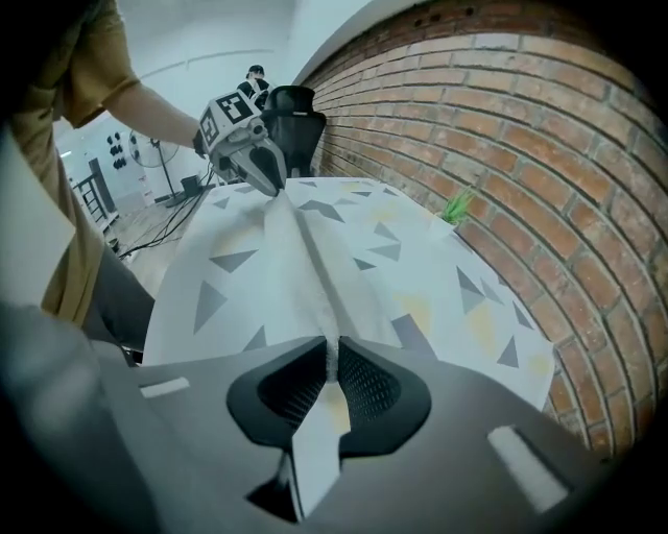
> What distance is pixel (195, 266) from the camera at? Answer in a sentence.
The camera is 19.5 cm from pixel (195, 266).
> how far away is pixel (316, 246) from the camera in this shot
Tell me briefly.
25.6 cm or so.
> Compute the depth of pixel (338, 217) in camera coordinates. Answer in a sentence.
It's about 33.3 cm away.
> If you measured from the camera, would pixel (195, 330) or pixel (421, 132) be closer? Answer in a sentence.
It's pixel (195, 330).
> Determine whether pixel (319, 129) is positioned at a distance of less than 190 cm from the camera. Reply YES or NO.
YES
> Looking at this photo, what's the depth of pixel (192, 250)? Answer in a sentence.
It's roughly 21.6 cm from the lens.
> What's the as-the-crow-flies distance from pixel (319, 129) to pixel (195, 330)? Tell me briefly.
approx 124.3 cm
